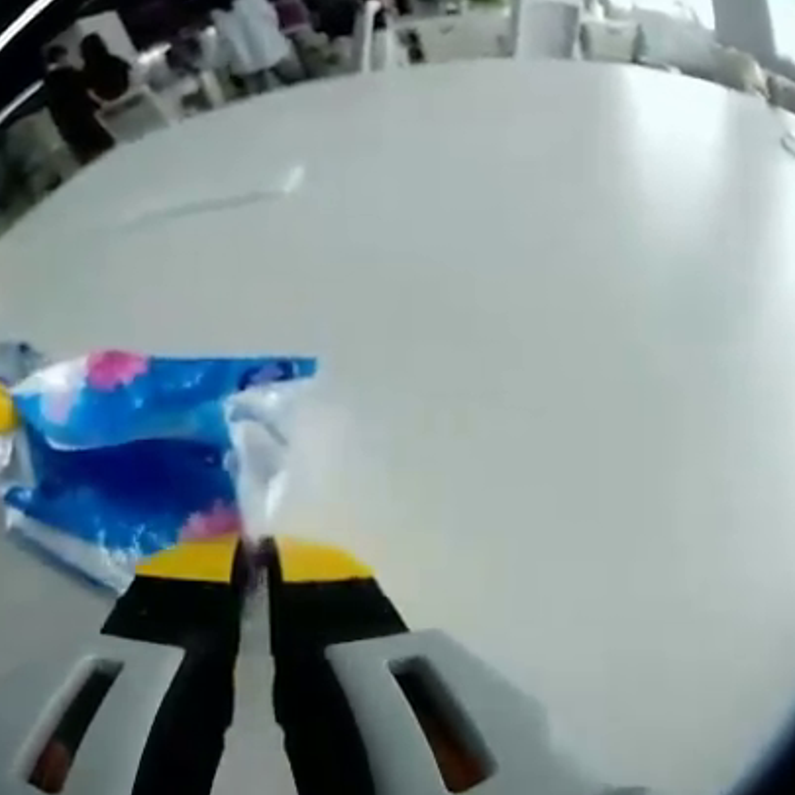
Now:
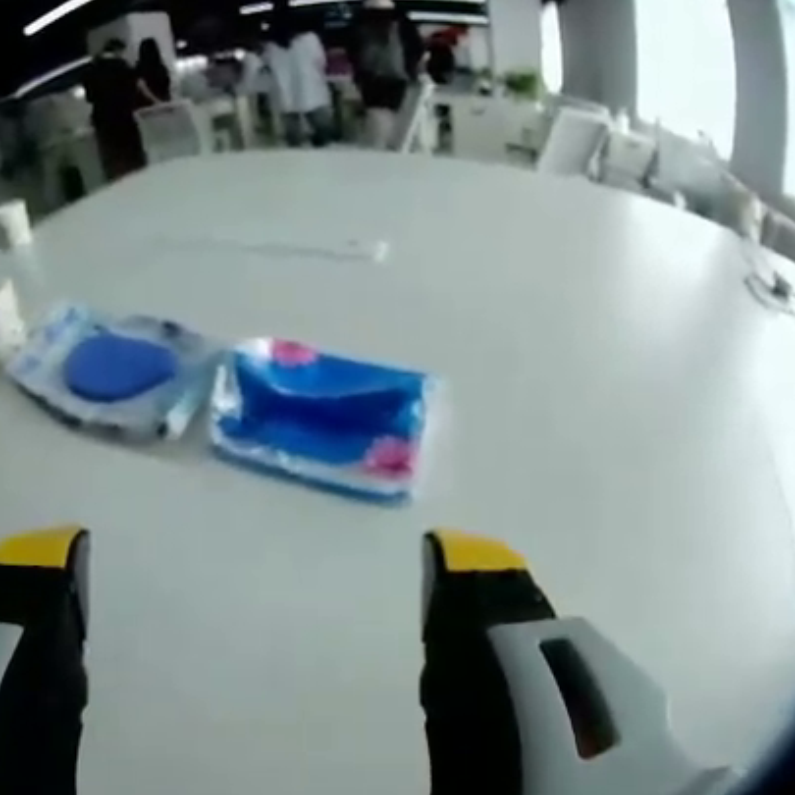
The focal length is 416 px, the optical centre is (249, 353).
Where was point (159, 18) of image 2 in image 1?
[110, 17]
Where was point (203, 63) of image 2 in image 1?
[166, 50]
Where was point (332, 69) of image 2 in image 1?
[287, 21]
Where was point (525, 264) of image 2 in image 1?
[503, 151]
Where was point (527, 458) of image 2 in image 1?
[513, 525]
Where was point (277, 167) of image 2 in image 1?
[214, 124]
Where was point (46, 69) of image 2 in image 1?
[14, 94]
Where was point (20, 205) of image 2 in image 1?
out of view
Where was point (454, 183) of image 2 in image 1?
[409, 86]
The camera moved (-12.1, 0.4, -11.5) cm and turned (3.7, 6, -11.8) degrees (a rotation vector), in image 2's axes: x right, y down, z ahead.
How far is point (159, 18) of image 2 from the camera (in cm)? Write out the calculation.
Match in image 1: (110, 17)
Lens distortion: too large to triangulate
Depth by eye ≈ 325.2 cm
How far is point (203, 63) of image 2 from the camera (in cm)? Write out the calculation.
Match in image 1: (166, 50)
Lens distortion: too large to triangulate
Depth by eye ≈ 293.6 cm
